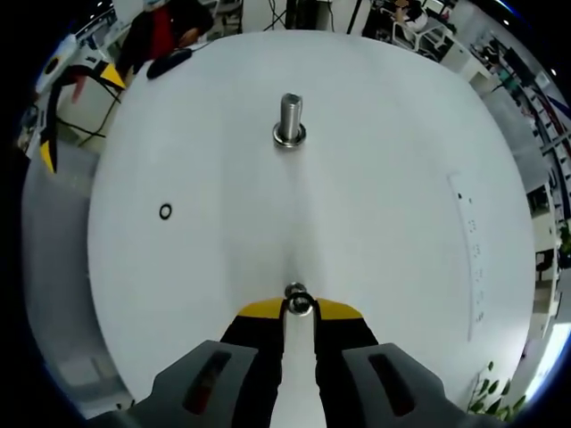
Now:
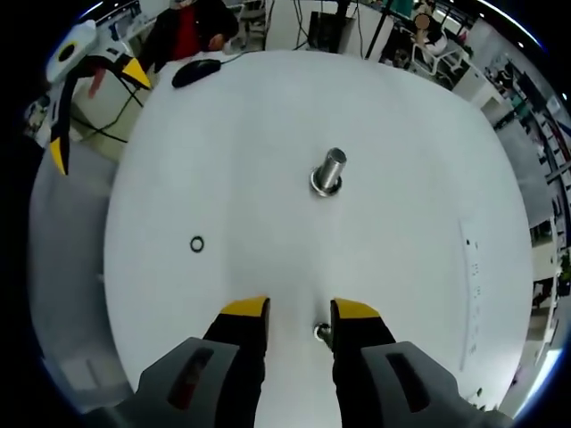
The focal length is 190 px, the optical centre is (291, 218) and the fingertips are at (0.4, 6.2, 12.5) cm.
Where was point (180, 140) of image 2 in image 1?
[154, 123]
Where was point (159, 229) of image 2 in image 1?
[134, 206]
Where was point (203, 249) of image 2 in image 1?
[171, 215]
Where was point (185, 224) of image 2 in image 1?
[158, 197]
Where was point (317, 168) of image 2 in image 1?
[279, 123]
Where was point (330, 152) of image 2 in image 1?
[283, 97]
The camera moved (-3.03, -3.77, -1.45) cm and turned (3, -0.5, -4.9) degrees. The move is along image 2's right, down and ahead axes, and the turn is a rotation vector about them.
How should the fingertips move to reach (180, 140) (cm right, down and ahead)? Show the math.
Same point in image 1: (154, 123)
Lens distortion: too large to triangulate
Depth ≈ 23.1 cm
Right of the camera ≈ -16.5 cm
Down from the camera ≈ -11.6 cm
Offset = (right, down, depth) - fingertips = (-16.5, -11.6, 23.1) - (0.4, 6.2, 12.5) = (-16.9, -17.8, 10.6) cm
Between the fingers? no
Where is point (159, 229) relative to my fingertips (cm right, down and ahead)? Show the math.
Same point in image 1: (134, 206)
Lens distortion: too large to triangulate
Depth ≈ 19.5 cm
Right of the camera ≈ -16.5 cm
Down from the camera ≈ 1.4 cm
Offset = (right, down, depth) - fingertips = (-16.5, 1.4, 19.5) - (0.4, 6.2, 12.5) = (-16.9, -4.8, 7.0) cm
Between the fingers? no
